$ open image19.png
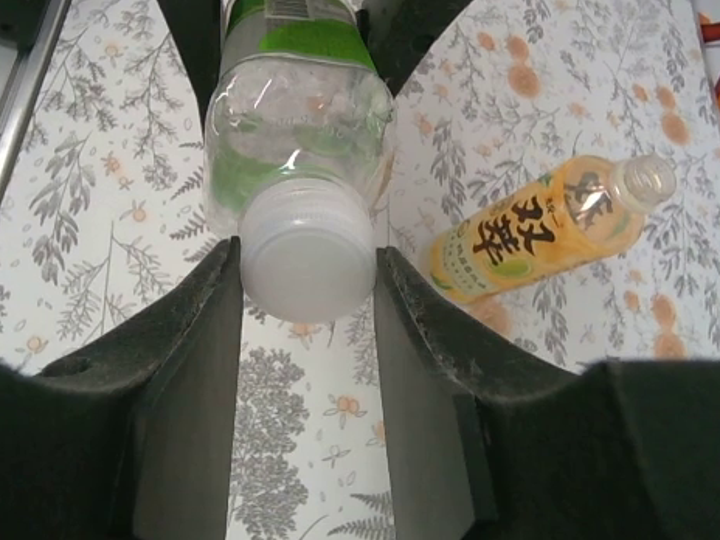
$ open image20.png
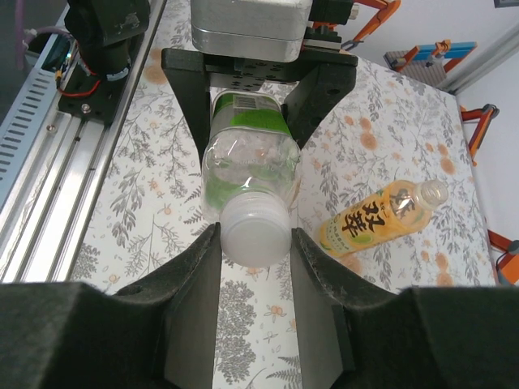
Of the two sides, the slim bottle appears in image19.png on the right.
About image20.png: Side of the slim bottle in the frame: right.
